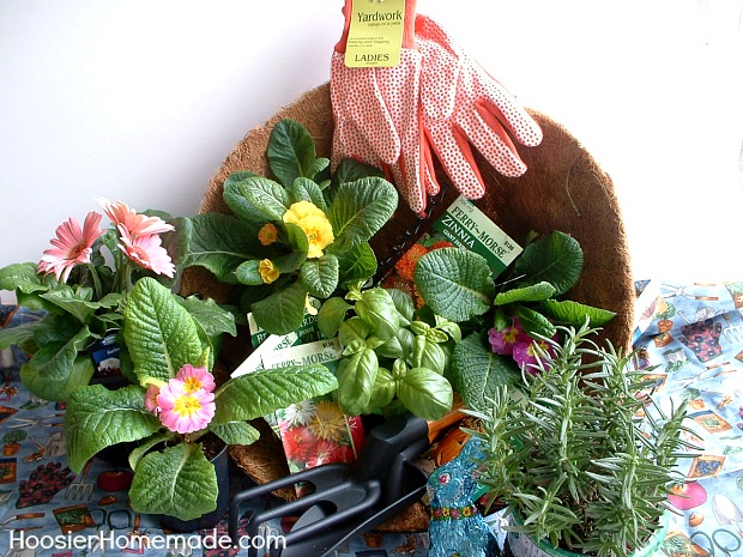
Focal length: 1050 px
Question: Please give distance of the flower seed packet with yellow flowers seen at (315, 415) from the green leaf seen at (270, 391). (Unit: millimetres)
Answer: 104 mm or so.

Question: Out of the coconut fiber liner seen at (506, 203) and the green leaf seen at (270, 391), which one is the farther away?
Answer: It's the coconut fiber liner.

Question: How much extra distance from the camera does the spot at pixel (248, 454) have compared with the potted plant seen at (176, 407) in millimetres?
Answer: Close to 111 mm.

Question: how far away is the flower seed packet with yellow flowers seen at (315, 415) from the camera in this shot
(Unit: millimetres)
Answer: Maybe 835 mm.

Question: Determine whether the spot at pixel (652, 146) is positioned at a distance of less than 660 mm from the camera.
Answer: No

Question: The potted plant seen at (176, 407) is how far from the coconut fiber liner seen at (506, 203) in millimetres?
Answer: approx 353 mm

Question: Estimate the camera's range to the spot at pixel (234, 82). (Unit: millimetres)
Answer: It's about 918 mm away.

Question: Estimate the camera's range to the spot at pixel (259, 49). (Unit: millimetres)
Answer: Roughly 911 mm from the viewpoint.

